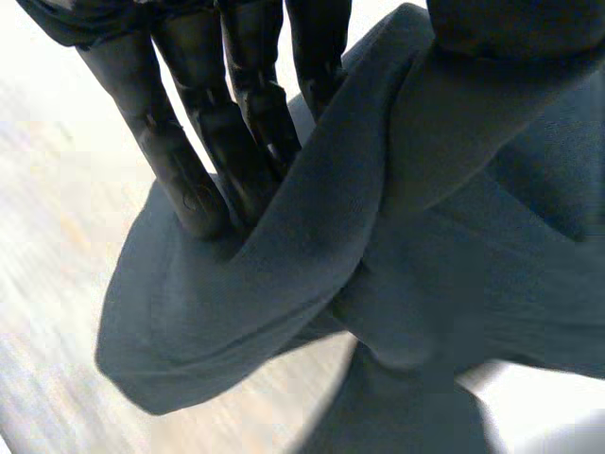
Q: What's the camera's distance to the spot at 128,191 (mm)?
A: 595 millimetres
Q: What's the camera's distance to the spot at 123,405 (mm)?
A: 529 millimetres
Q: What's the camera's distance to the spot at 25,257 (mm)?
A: 565 millimetres
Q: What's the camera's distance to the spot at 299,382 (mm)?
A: 548 millimetres
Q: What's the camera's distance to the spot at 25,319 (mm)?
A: 546 millimetres
